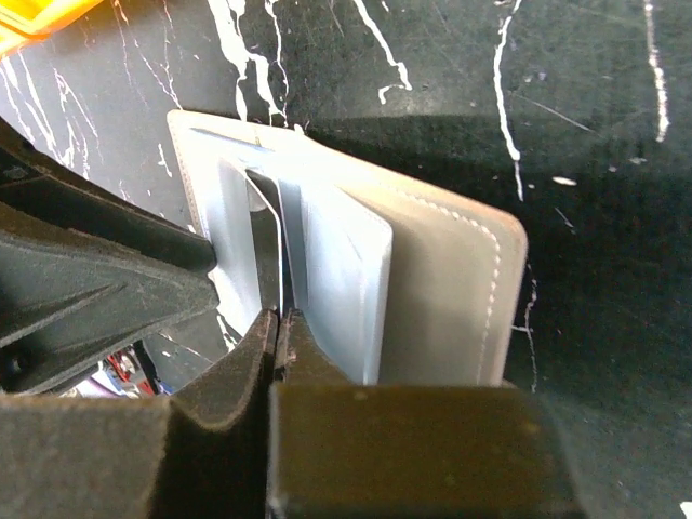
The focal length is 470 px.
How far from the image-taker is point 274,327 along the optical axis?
12.4 cm

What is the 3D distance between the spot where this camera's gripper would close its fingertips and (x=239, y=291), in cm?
6.1

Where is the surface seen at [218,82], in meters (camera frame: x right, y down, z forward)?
(-0.045, -0.062, 0.162)

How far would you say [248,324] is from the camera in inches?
8.33

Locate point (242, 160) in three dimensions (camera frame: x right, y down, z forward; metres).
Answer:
(-0.038, -0.036, 0.167)

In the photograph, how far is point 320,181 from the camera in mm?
149

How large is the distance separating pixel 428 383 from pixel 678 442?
64mm

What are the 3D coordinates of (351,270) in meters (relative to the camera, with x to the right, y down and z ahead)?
(0.001, 0.004, 0.153)

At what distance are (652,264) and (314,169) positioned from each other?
9.2 centimetres

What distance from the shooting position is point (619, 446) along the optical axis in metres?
0.133

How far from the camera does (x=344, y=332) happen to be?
165mm

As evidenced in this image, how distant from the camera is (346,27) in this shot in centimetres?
12.3

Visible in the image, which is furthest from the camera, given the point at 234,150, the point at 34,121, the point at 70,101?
the point at 34,121

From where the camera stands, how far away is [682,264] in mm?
102

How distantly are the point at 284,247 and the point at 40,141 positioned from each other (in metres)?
0.236

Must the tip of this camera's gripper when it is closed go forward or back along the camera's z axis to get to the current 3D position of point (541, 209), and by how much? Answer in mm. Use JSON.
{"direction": "back", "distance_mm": 33}

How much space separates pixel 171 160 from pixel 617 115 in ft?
0.567

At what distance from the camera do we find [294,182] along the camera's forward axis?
0.156 metres

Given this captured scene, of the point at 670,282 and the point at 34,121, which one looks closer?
the point at 670,282

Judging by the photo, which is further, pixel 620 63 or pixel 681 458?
pixel 681 458

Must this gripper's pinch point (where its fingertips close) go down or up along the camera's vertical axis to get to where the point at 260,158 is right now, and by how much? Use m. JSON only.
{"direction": "up", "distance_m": 0.054}

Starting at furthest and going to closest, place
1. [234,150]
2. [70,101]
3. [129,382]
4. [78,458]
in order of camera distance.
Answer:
[129,382], [70,101], [234,150], [78,458]

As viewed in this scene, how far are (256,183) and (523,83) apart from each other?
3.71 inches

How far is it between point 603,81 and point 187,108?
0.471 ft

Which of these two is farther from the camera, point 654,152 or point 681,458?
point 681,458

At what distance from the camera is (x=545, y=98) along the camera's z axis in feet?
0.338

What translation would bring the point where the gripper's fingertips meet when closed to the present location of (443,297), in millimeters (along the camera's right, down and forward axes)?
(49, -8, -11)
